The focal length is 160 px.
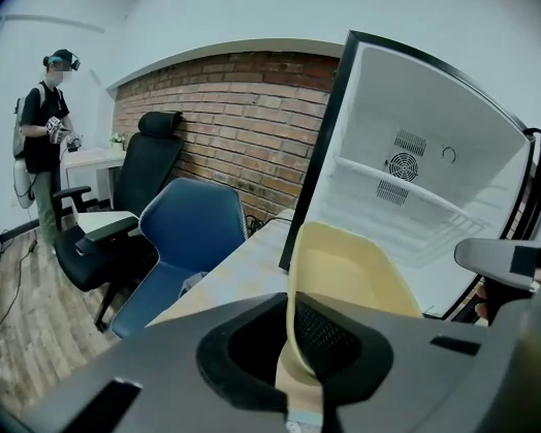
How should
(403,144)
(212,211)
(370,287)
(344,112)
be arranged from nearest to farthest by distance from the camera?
(370,287) < (344,112) < (403,144) < (212,211)

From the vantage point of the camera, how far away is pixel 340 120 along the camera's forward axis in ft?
0.668

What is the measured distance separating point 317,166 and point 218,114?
2.654 ft

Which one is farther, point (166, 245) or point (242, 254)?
point (166, 245)

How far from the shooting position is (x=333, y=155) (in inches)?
9.81

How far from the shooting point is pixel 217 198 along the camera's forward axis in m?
0.617

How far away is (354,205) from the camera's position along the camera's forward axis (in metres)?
0.422

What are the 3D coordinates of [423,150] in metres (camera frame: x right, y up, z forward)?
(0.413, 0.182, 0.287)

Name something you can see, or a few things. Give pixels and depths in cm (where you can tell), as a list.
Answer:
- black office chair [110,226]
- container [353,273]: 17.4 cm

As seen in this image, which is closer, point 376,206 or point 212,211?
point 376,206

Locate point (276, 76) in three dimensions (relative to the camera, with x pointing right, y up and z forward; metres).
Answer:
(0.010, 0.661, 0.590)

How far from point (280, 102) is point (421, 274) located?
2.858ft

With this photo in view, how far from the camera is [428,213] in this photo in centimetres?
32.5

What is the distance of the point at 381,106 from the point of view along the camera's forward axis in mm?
303

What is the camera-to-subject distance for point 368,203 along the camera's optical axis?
1.321 feet

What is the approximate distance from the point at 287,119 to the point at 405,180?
549 mm

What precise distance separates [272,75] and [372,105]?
54.2 centimetres

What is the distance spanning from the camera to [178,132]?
0.916m
